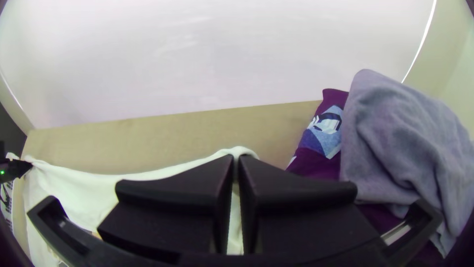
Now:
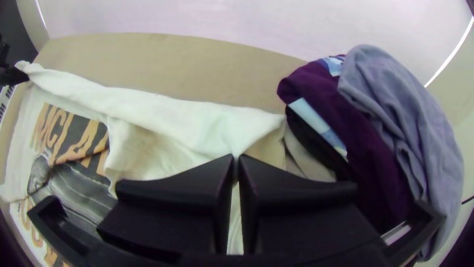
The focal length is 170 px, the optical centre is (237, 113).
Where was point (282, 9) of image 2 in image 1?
[245, 47]
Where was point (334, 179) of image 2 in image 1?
hidden
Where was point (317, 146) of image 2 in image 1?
hidden
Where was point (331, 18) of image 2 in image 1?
[301, 36]
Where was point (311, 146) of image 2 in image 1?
hidden
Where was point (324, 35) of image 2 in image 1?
[299, 58]
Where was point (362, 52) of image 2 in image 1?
[361, 104]
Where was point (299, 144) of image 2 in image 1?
hidden
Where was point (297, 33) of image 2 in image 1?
[270, 67]
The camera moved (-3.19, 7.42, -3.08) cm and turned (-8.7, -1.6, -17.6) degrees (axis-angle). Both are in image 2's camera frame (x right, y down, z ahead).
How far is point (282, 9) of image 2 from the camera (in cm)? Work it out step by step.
In image 1: (245, 47)
Lens distortion: too large to triangulate
Depth ≈ 33.6 cm
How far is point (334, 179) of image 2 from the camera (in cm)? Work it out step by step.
In image 1: hidden, so can't triangulate
Depth ≈ 14.3 cm
